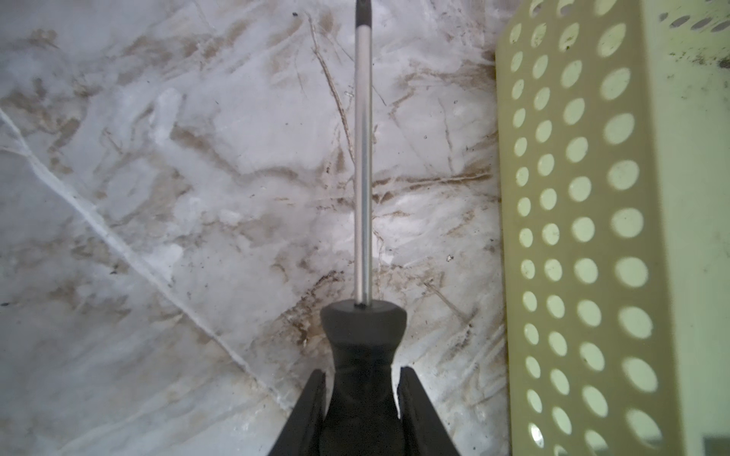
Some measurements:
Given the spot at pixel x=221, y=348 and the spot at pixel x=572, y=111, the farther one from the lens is the spot at pixel x=221, y=348.
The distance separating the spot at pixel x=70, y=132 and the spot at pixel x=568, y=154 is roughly 235 millimeters.
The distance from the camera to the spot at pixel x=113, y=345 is 127 millimeters.
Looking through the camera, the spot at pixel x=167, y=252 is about 132 millimeters away.
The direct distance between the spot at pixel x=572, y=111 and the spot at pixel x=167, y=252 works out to 194 millimeters.
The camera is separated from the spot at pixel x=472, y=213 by 149 millimeters.
